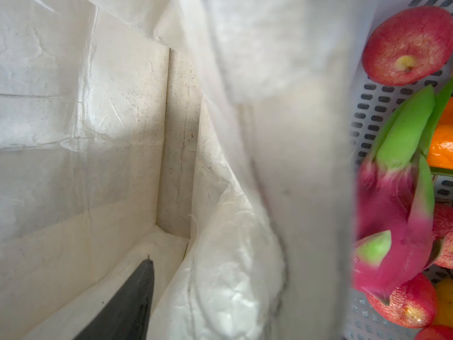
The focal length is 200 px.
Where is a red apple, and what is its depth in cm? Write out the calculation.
Location: (410, 45)
Edge pixels: (394, 15), (425, 76)
Apparent size = √((425 − 394)² + (76 − 15)²) = 68 px
Actual size ≈ 5.3 cm
Distance from the camera = focal length × actual size ÷ apparent size = 200 × 5.3 ÷ 68 = 15.6 cm
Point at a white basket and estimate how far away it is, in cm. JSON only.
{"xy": [375, 99], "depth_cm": 20.8}
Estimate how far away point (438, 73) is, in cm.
18.9
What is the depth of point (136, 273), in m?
0.081
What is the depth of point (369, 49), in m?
0.170
